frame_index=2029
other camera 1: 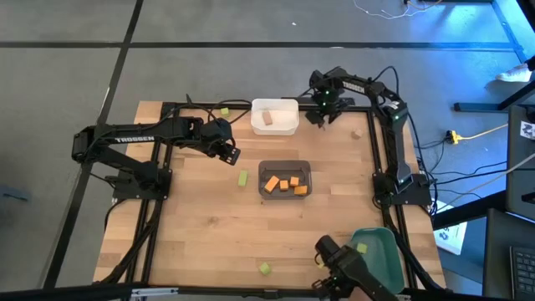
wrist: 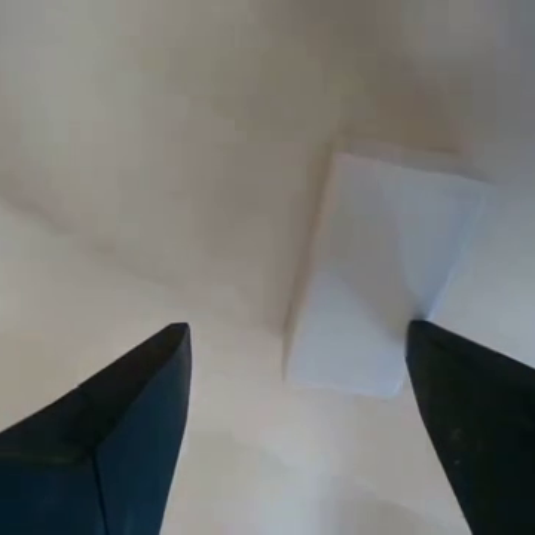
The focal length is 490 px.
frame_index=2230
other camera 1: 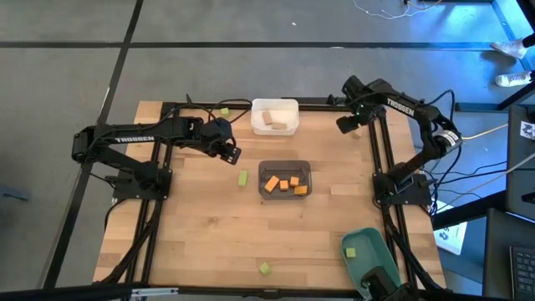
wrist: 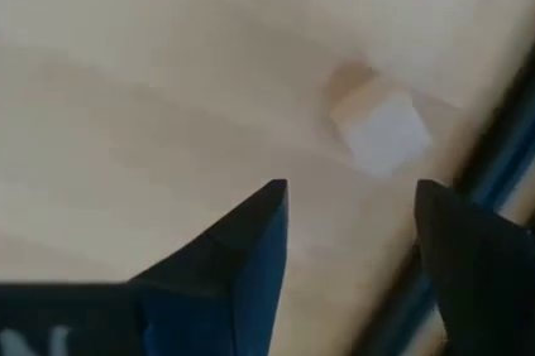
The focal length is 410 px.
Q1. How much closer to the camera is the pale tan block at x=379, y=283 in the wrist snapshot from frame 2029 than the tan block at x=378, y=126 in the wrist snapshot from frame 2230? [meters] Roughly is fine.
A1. 0.04 m

